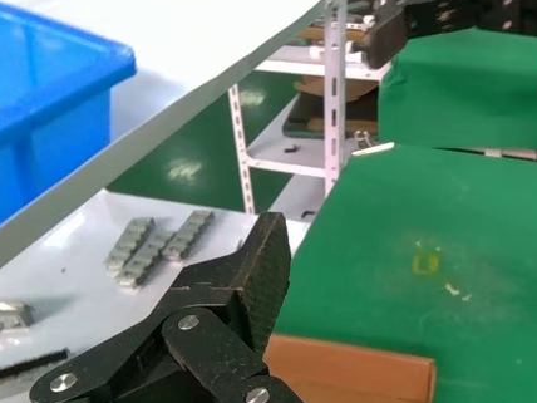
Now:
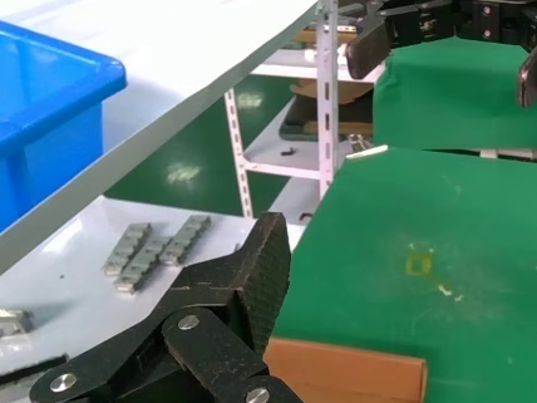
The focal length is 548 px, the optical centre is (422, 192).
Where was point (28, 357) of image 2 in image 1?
[28, 351]
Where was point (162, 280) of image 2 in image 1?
[164, 276]
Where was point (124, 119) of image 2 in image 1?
[132, 108]
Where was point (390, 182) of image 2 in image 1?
[396, 180]
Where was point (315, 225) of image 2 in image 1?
[320, 222]
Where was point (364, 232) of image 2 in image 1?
[370, 230]
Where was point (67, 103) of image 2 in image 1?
[74, 89]
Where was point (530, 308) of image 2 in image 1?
out of view
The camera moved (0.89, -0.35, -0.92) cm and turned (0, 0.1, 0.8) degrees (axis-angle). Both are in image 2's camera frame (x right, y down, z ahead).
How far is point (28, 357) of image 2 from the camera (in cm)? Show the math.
Same point in image 1: (28, 351)
Lens distortion: too large to triangulate
Estimated depth ≈ 69.0 cm
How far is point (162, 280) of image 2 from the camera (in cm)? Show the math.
Same point in image 1: (164, 276)
Lens distortion: small
Without the rotation = (164, 276) rotated by (0, -0.1, -0.8) degrees = (164, 280)
Shift in x = 164 - 162 = 2 px, too small to triangulate
Estimated depth ≈ 81.5 cm
